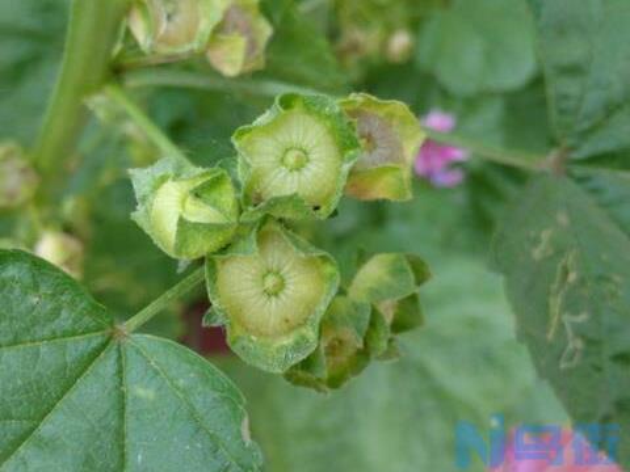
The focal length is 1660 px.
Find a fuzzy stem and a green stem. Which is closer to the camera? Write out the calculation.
Fuzzy stem: at (145, 123), depth ≈ 15.0 cm
Green stem: at (208, 83), depth ≈ 17.1 cm
Depths: 15.0 < 17.1
Answer: fuzzy stem
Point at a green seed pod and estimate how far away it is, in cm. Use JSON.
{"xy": [272, 295], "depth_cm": 13.3}
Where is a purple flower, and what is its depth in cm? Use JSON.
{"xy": [440, 154], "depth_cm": 25.0}
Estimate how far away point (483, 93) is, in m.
0.265
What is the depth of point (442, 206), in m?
0.261
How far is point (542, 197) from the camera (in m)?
0.159
